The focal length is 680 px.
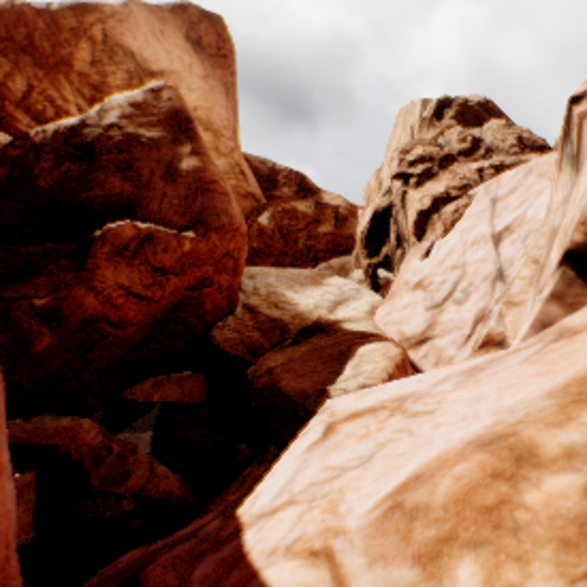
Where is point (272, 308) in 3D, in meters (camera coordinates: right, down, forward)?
(-0.72, 0.74, 33.13)

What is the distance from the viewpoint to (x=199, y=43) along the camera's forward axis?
4834cm

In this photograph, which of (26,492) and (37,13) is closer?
(37,13)

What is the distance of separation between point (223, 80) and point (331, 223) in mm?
12808

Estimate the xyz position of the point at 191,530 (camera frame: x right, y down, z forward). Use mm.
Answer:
(-1191, 2963, 8823)

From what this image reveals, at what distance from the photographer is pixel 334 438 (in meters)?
7.67

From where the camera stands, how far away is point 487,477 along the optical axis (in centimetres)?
542

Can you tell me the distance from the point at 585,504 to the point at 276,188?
199ft

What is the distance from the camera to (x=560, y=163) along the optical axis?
11393mm

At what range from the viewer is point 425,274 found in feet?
92.7

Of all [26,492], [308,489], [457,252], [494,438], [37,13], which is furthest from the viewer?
[26,492]

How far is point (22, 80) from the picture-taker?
4125cm

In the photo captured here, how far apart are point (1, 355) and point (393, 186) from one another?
59.7 feet

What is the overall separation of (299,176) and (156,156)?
128 feet

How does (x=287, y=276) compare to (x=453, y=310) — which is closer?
(x=453, y=310)

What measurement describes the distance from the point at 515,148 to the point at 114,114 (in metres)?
18.5

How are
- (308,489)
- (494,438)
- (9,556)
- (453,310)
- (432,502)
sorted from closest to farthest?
(432,502), (494,438), (308,489), (9,556), (453,310)

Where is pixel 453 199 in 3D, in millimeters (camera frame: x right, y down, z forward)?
(7307, -4211, 30001)

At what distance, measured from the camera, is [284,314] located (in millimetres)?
32662

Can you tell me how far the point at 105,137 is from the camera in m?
28.4

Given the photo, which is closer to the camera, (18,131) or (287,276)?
(287,276)

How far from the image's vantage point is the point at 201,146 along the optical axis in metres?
28.7

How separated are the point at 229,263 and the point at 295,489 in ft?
78.2
